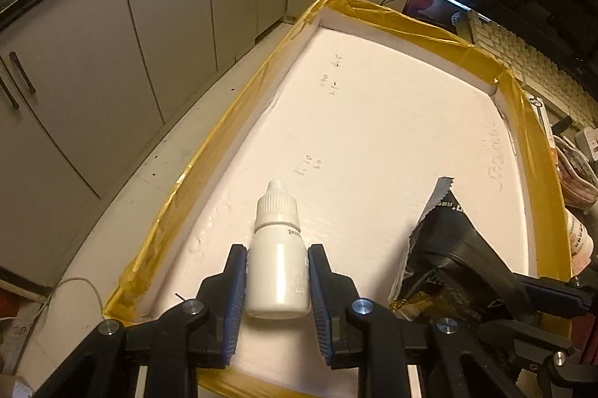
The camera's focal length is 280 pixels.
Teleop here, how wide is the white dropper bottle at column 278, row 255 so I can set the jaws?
0.9 in
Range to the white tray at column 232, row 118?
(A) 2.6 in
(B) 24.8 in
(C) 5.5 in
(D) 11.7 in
C
